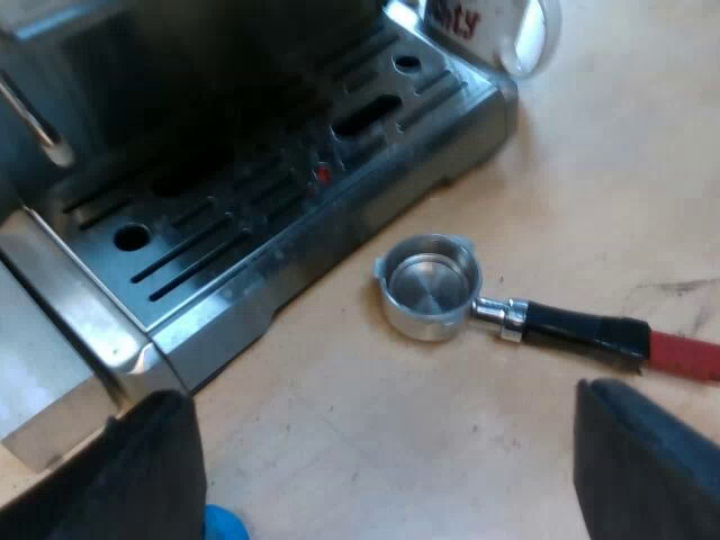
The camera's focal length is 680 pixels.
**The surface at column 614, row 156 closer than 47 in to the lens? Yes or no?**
yes

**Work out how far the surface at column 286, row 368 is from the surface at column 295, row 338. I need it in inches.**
0.8 in

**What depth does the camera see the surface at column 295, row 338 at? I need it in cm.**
40.8 cm

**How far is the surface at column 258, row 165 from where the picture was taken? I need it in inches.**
16.0 in

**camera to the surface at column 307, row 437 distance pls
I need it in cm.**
37.6 cm

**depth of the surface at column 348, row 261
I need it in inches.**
17.3 in

